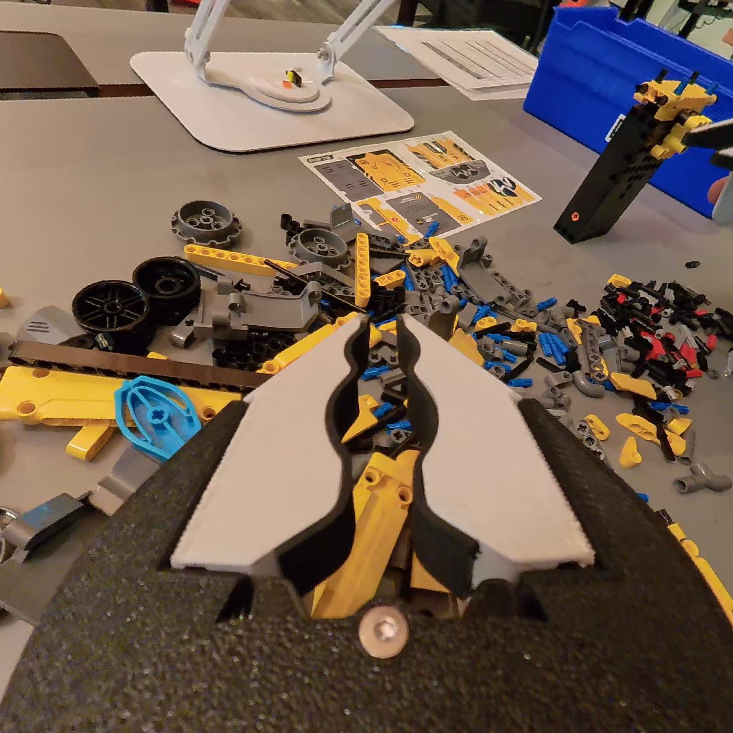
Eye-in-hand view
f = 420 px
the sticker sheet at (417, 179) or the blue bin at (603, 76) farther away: The blue bin.
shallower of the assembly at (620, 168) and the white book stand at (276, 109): The assembly.
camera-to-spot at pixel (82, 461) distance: 6.9 in.
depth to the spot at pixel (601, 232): 14.7 in.
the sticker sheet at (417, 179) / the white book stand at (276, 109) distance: 5.6 in.
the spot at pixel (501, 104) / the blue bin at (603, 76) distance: 4.6 in.
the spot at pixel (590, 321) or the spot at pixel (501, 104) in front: The spot at pixel (590, 321).
